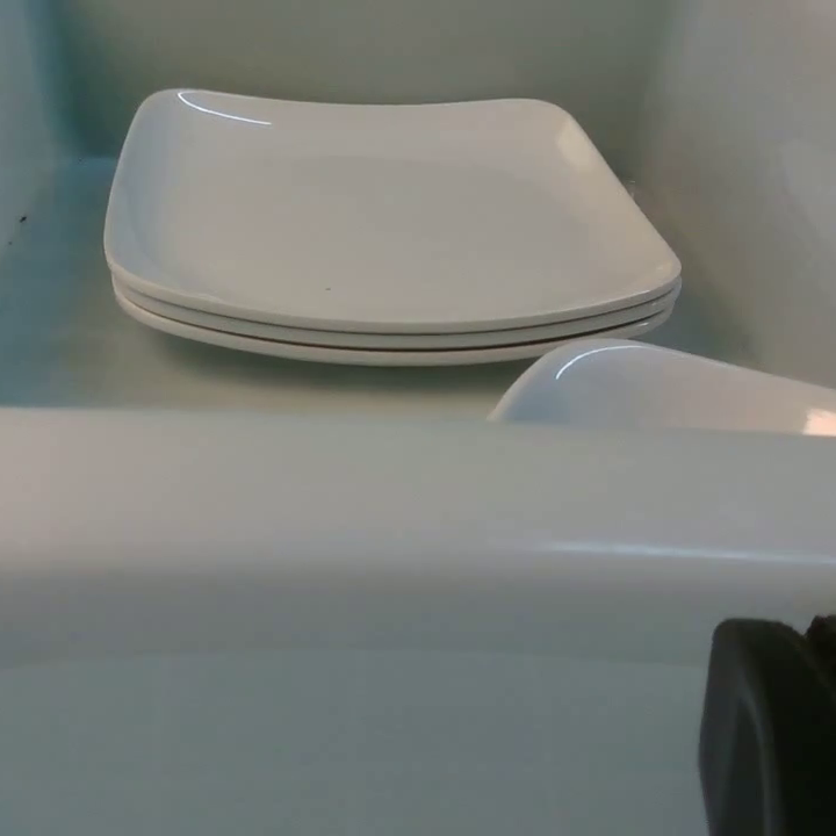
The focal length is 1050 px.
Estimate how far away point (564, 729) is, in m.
0.15
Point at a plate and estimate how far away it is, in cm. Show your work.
Pixel: (381, 218)
Edge pixels: (108, 206), (650, 221)
Apparent size = sqrt((650 - 108)^2 + (221 - 206)^2) = 542 px
Physical size: about 23.9 cm
Depth = focal length * physical size / apparent size = 1050 * 23.9 / 542 = 46.3 cm
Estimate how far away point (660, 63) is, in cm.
57.1
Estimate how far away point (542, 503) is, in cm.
13.8
